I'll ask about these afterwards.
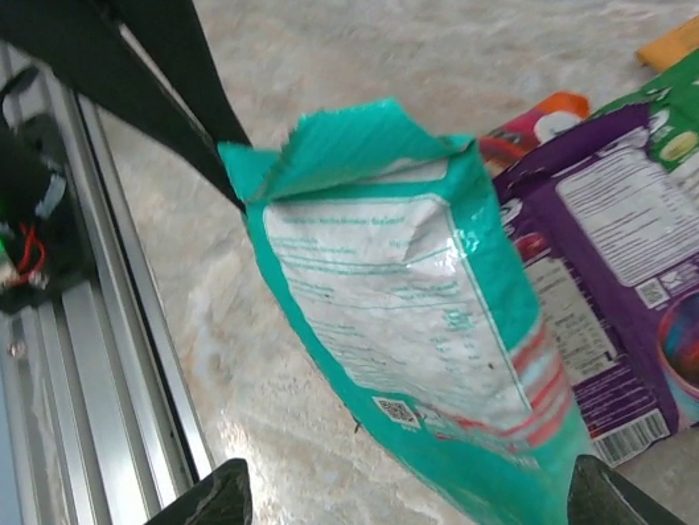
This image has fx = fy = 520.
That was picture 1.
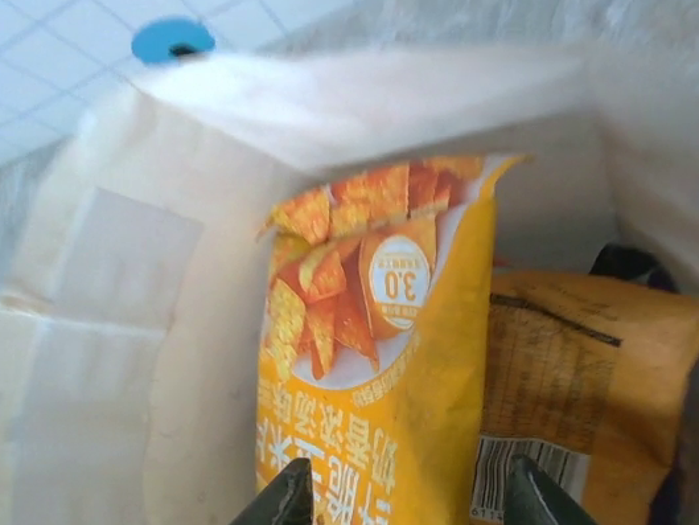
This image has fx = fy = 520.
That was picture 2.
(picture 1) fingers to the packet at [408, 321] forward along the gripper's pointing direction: 2.0 cm.
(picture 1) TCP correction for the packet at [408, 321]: 0.1 cm to the left, 2.3 cm up.
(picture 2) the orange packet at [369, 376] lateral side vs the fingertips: Left.
